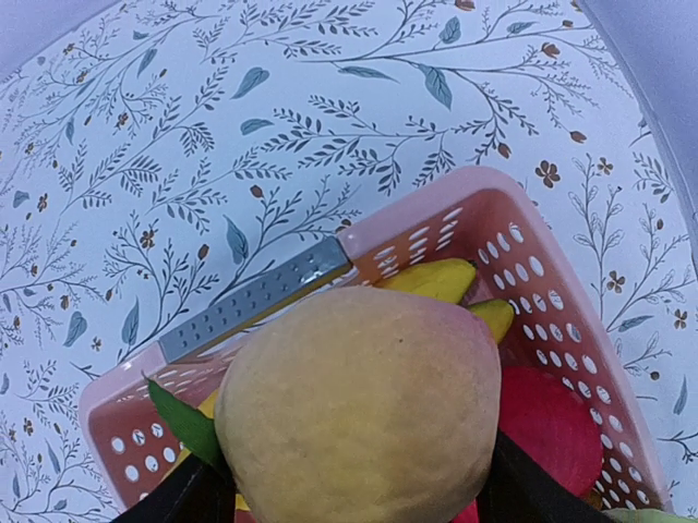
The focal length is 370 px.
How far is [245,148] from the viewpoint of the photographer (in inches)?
9.02

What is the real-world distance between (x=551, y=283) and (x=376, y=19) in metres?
0.227

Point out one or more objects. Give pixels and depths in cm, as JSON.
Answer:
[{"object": "yellow-orange fruit", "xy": [360, 403], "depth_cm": 6.9}]

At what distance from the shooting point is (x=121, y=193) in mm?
237

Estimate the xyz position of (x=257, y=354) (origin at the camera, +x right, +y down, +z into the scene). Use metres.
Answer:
(-0.021, 0.021, 0.080)

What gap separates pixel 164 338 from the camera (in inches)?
4.98

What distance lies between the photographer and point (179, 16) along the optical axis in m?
0.266

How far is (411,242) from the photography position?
141 mm

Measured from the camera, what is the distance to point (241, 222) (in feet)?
0.723

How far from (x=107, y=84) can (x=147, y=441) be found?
299mm

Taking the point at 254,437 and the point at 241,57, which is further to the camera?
the point at 241,57

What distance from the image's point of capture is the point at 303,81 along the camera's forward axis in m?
0.233

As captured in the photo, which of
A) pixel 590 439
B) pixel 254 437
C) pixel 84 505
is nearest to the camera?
pixel 254 437

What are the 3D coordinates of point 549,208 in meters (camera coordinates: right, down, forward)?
(0.119, -0.030, 0.199)

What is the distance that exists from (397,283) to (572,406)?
0.092 m

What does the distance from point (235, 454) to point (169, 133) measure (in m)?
0.241

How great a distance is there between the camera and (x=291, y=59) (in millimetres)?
238
